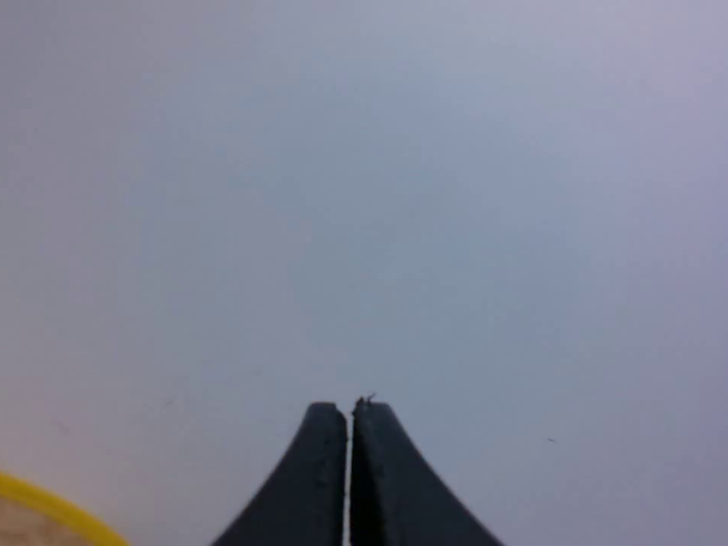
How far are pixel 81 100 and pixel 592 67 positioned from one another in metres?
0.457

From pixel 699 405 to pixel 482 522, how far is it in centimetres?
25.0

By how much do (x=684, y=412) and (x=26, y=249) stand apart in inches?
25.48

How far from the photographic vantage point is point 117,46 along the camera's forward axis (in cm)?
57.9

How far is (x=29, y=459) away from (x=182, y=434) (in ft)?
0.439

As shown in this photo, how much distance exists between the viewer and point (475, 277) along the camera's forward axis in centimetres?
65.5

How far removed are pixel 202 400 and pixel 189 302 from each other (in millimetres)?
91

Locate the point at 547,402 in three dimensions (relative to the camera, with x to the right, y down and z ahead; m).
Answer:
(0.180, 0.128, 0.682)

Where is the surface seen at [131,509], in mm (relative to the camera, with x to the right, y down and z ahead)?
(-214, 217, 622)

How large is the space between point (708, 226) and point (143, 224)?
1.753 feet

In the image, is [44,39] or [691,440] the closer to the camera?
[44,39]

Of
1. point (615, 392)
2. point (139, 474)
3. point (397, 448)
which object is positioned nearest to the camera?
point (397, 448)

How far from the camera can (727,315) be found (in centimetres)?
69.8

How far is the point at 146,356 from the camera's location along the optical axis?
2.000 ft

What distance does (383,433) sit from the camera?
10.1 cm

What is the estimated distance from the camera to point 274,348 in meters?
0.629

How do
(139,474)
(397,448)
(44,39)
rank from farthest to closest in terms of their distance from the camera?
(139,474), (44,39), (397,448)

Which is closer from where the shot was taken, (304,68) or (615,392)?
(304,68)

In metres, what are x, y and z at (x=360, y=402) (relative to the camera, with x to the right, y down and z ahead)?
(-0.003, 0.123, 0.649)

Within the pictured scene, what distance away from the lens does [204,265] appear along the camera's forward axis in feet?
2.001

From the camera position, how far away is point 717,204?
2.227ft

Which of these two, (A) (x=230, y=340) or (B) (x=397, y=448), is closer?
(B) (x=397, y=448)

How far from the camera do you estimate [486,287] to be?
0.658 meters
